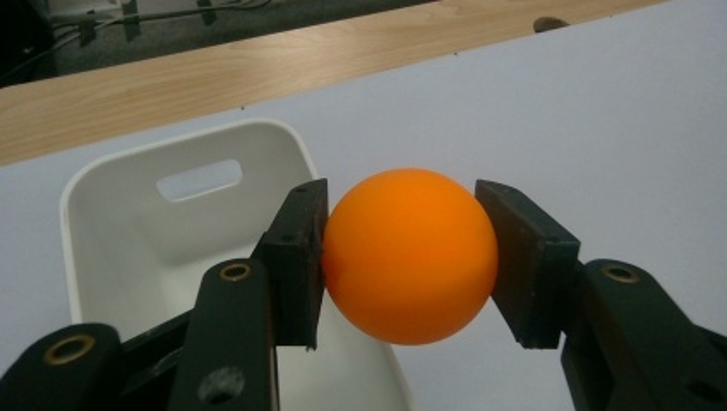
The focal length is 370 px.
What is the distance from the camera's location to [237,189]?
203 mm

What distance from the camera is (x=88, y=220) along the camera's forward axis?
155mm

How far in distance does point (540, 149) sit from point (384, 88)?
14.1 centimetres

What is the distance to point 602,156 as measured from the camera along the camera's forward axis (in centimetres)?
30.7

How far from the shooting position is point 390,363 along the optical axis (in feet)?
0.45

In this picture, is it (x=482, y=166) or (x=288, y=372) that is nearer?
(x=288, y=372)

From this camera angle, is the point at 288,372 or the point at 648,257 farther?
the point at 648,257

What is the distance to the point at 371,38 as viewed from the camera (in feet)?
1.25

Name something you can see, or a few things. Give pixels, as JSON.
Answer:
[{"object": "orange ball", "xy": [410, 256]}]

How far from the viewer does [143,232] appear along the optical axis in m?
0.20

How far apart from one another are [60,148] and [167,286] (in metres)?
0.17

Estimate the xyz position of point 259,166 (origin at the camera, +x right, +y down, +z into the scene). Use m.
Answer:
(-0.054, -0.020, 0.195)

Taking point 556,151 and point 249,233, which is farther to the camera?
point 556,151

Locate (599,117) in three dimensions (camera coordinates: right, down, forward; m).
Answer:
(0.212, -0.078, 0.328)

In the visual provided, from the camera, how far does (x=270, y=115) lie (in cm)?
30.1

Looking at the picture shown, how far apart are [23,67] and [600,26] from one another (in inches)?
62.54

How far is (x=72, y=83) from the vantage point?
31.9 centimetres

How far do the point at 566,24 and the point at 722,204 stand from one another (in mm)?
248
